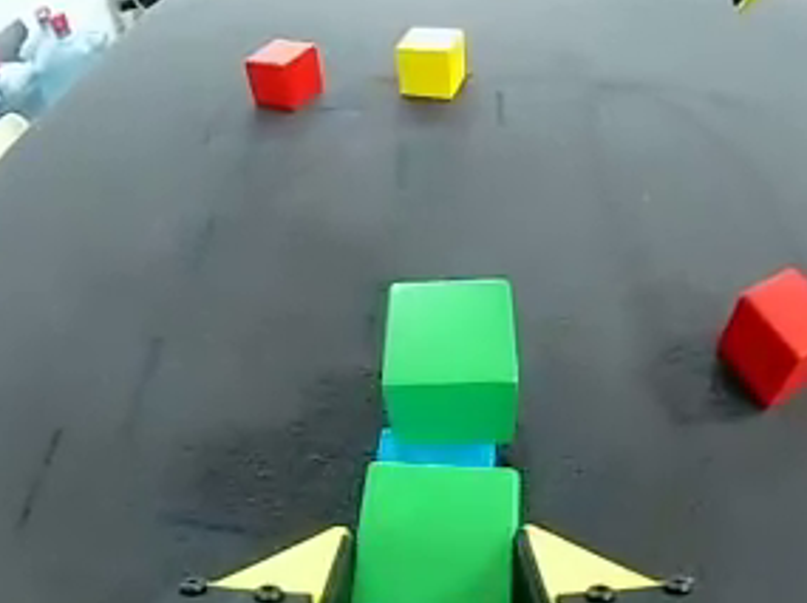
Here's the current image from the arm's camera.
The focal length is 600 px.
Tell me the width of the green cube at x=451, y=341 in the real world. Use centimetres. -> Roughly 3.0 cm
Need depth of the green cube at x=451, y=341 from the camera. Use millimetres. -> Roughly 136 mm
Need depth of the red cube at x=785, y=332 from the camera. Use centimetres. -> Roughly 16.4 cm
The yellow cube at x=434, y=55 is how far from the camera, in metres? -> Roughly 0.296 m
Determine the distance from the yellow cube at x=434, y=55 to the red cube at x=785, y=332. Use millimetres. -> Roughly 223 mm
